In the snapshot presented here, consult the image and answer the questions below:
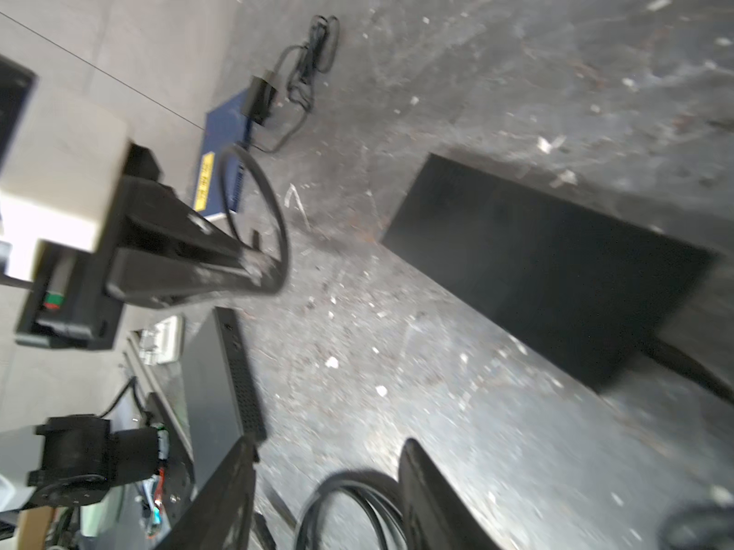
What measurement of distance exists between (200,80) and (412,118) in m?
0.587

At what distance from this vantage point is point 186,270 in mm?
142

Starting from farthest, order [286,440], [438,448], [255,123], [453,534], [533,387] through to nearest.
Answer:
[255,123] > [286,440] > [438,448] > [533,387] > [453,534]

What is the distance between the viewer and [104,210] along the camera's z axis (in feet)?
0.237

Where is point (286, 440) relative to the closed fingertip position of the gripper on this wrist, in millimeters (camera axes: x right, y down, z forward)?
(-61, 91, 182)

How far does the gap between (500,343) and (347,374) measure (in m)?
0.117

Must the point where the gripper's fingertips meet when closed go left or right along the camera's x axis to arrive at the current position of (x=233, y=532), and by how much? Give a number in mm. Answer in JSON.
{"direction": "left", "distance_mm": 21}

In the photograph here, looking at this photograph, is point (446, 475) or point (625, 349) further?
point (625, 349)

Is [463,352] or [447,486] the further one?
[463,352]

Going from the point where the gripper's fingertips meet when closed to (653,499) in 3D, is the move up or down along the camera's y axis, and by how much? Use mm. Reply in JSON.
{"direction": "down", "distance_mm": 37}

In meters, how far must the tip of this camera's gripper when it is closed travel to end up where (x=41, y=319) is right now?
0.125

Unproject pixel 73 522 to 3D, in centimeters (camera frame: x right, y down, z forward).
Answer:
(-56.5, 44.8, 52.4)

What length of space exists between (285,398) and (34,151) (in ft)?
0.867

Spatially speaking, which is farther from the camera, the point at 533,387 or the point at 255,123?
the point at 255,123

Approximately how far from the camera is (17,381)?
0.492 m

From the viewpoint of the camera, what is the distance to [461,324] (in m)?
0.206

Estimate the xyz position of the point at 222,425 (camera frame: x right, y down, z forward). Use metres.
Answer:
(-0.148, 0.144, 0.299)

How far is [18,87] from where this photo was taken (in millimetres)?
60

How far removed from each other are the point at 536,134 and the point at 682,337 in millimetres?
121

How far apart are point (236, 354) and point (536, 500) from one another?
284 mm

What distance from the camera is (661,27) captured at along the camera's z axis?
17.7 cm

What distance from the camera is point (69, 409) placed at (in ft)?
1.833

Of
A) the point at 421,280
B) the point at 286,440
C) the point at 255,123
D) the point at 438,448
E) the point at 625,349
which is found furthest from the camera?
the point at 255,123

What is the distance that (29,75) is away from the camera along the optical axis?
2.41 inches

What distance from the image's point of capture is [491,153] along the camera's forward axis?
0.216m

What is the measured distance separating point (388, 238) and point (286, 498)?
22.9 cm

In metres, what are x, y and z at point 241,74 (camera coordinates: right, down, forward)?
(-0.215, -0.319, 0.499)
